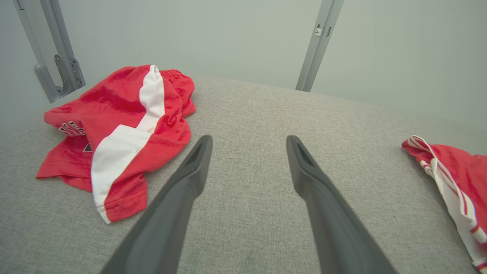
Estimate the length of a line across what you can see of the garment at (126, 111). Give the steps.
Physical span ≈ 17.5 cm
Endpoints: (78, 187), (156, 66)
Span in pixels = √((156 - 78)² + (187 - 66)²) = 144 px
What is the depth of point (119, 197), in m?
0.16
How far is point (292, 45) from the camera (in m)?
0.62
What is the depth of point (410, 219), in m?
0.20
